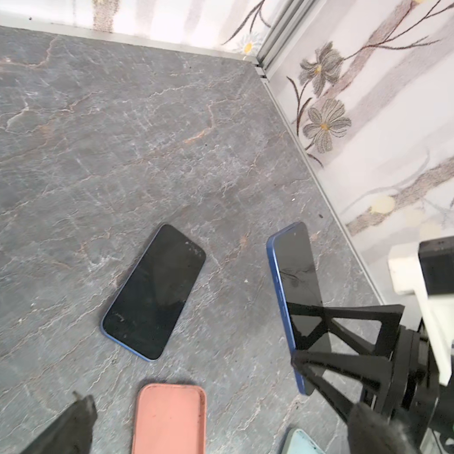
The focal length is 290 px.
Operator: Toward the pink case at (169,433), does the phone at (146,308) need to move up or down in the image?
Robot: down
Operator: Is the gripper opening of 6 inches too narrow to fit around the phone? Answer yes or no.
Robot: no
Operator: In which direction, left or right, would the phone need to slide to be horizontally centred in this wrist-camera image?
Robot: right
